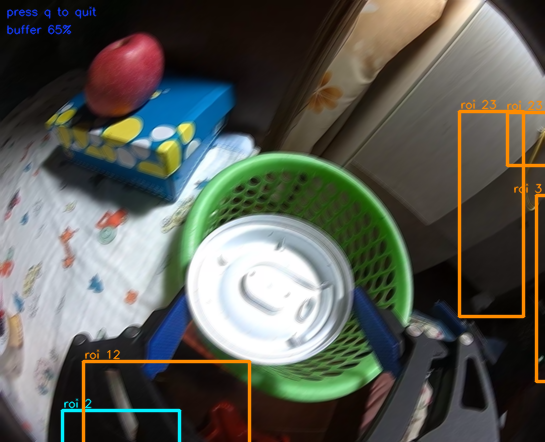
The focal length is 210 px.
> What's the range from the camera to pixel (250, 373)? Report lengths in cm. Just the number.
12.3
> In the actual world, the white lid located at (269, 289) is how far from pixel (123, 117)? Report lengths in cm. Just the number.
20.8
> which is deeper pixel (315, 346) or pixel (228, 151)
pixel (228, 151)
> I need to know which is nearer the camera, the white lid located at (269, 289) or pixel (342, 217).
white lid located at (269, 289)
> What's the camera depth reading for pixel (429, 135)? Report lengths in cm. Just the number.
35.2
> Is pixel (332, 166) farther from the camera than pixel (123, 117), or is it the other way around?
pixel (332, 166)
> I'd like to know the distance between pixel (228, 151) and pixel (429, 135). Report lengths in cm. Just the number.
45.6
